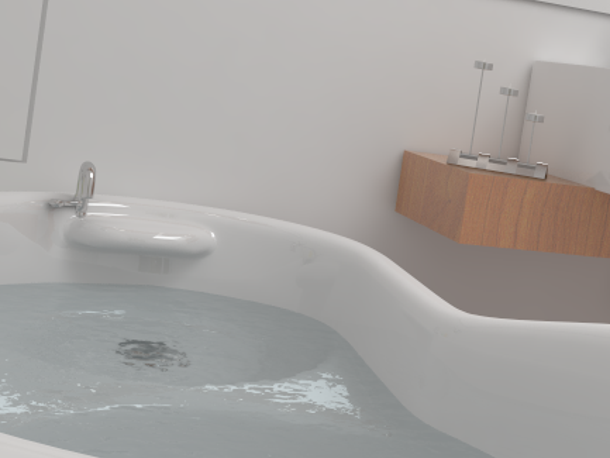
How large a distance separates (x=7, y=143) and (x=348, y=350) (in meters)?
0.77

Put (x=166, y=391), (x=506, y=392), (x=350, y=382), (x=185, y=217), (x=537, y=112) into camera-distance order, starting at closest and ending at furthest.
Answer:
(x=506, y=392) < (x=166, y=391) < (x=350, y=382) < (x=185, y=217) < (x=537, y=112)

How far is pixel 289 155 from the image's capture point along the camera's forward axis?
2398 mm

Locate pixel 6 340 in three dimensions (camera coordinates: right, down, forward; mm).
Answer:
(-386, 144, 1715)

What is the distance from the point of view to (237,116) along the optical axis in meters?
2.36

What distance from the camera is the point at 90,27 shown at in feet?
7.45

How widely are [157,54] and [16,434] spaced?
3.55ft

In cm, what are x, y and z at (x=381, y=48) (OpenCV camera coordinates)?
(15, -35, 240)

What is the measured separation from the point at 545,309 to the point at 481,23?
61cm

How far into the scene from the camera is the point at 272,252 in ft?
7.23

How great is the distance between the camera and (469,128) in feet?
8.13

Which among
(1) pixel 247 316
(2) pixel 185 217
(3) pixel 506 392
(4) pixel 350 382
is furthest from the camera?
(2) pixel 185 217

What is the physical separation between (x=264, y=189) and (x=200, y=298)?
0.31m

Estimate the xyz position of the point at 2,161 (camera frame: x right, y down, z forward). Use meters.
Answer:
(-0.53, -0.12, 2.28)

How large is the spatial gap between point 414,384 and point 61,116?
3.17 feet

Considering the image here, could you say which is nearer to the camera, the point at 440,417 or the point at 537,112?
the point at 440,417

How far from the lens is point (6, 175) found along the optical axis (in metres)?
2.28

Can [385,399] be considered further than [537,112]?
No

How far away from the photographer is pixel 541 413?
141 cm

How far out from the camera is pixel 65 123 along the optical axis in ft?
7.51

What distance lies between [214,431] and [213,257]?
82 cm

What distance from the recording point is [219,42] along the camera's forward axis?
91.7 inches
